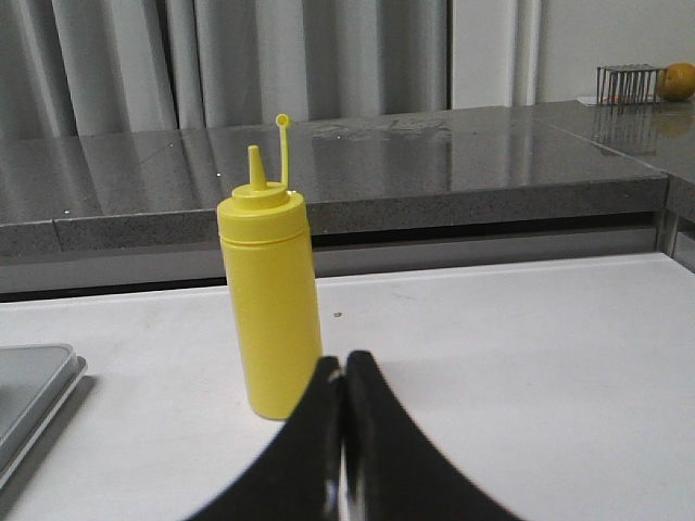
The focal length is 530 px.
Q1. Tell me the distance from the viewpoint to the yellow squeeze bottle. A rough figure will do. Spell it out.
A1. Thirty-four centimetres.

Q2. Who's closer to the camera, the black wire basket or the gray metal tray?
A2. The gray metal tray.

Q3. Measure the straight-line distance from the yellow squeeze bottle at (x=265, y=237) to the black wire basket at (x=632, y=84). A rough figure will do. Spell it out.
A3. Eighty-nine centimetres.

